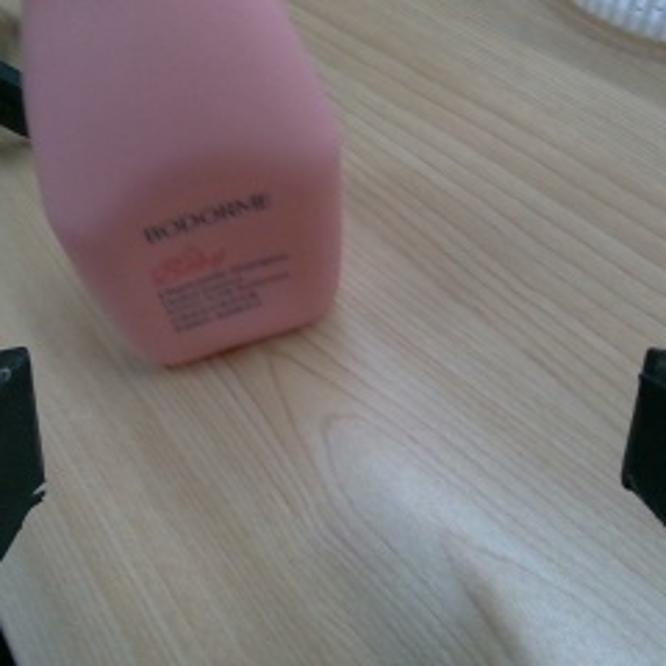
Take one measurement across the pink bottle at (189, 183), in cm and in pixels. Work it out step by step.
Real size ≈ 6.7 cm
Edge pixels: (40, 183), (339, 183)
Apparent size = 339 − 40 = 299 px
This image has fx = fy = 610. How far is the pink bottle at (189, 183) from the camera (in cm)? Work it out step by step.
Distance from the camera = focal length × real size ÷ apparent size = 610 × 6.7 ÷ 299 = 13.7 cm
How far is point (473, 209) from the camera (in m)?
0.208
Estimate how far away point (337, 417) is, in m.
0.171
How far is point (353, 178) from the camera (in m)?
0.223
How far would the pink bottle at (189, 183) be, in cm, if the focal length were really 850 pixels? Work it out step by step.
Distance from the camera = focal length × real size ÷ apparent size = 850 × 6.7 ÷ 299 = 19.0 cm
